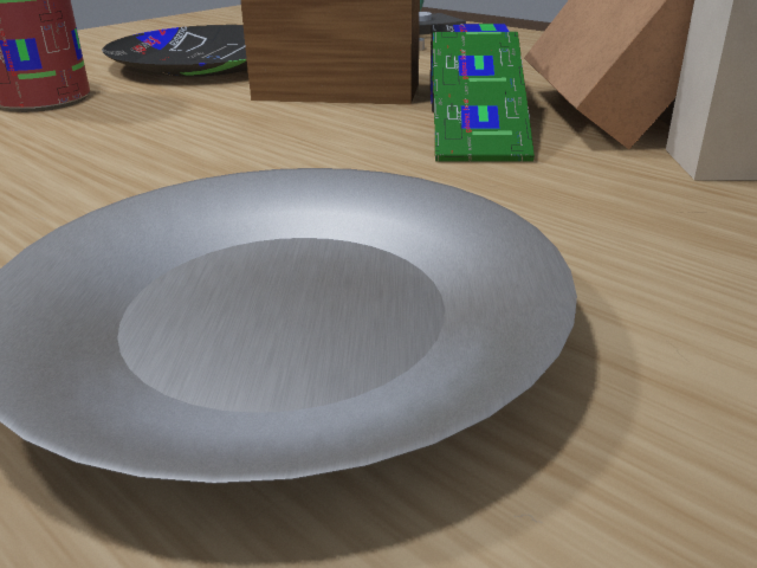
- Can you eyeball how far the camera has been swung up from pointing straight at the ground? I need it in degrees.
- 60°
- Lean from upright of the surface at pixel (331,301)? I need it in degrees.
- 90°
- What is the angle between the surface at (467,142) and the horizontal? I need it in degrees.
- 25°
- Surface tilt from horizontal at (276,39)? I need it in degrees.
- 90°
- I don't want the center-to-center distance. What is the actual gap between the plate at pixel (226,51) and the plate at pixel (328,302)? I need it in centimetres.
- 27.9 cm
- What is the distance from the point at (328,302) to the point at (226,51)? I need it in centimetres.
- 51.1 cm
